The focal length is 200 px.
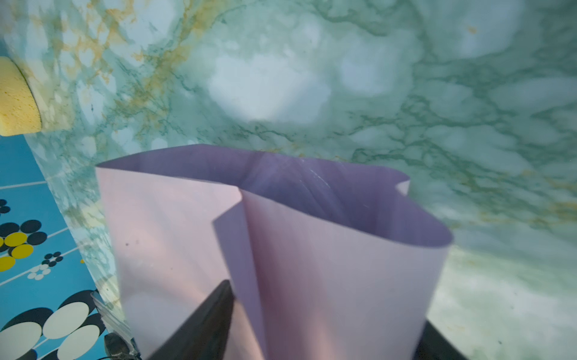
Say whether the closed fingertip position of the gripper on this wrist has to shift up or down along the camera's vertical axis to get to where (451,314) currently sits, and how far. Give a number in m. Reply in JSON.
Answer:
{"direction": "down", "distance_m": 0.021}

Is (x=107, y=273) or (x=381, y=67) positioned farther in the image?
(x=107, y=273)

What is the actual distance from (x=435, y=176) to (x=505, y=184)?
25mm

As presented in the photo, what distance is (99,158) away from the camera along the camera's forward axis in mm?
250

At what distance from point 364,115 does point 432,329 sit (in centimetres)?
8.2

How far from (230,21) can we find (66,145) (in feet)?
1.133

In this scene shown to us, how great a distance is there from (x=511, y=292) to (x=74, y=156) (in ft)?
1.538

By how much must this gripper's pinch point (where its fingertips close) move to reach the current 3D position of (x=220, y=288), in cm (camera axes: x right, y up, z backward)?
(-3.2, 0.8, 1.5)

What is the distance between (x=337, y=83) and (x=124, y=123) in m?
0.219

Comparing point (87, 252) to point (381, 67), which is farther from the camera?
point (87, 252)

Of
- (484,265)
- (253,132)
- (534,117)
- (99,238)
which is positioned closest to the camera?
(534,117)

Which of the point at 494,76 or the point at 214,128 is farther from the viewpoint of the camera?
the point at 214,128

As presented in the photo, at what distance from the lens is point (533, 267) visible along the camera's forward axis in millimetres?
87

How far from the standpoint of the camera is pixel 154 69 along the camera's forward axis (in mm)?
154

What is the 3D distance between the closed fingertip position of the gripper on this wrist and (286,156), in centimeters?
6.9

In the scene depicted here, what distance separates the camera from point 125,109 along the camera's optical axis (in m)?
0.190

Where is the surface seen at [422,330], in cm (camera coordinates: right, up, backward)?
(3.8, -4.7, -6.4)

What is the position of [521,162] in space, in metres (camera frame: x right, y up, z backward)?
(0.084, 0.005, -0.078)

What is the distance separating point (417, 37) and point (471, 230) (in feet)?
0.273

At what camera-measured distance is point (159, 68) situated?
151 mm

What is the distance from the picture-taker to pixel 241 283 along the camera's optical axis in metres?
0.076

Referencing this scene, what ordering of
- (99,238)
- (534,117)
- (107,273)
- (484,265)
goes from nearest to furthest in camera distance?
(534,117) < (484,265) < (99,238) < (107,273)

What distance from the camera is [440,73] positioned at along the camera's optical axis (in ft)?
0.264

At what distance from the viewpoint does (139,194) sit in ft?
0.308

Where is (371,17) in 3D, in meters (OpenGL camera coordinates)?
(0.028, 0.062, -0.085)

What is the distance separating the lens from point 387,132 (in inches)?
3.76

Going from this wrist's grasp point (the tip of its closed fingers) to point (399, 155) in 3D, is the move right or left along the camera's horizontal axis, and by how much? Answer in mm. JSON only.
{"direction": "right", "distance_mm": 46}
